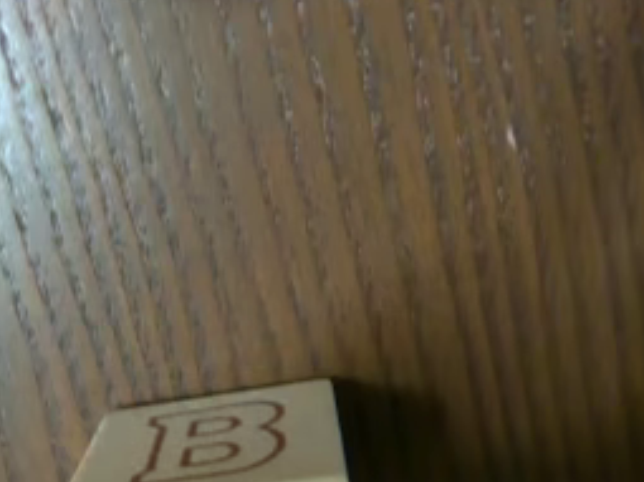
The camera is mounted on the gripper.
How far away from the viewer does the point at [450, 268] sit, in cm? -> Close to 10.5 centimetres.
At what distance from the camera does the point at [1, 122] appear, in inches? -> Maybe 3.9 inches.
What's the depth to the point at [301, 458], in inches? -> Depth: 3.3 inches.
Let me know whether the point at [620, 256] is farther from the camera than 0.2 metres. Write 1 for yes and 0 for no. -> 0
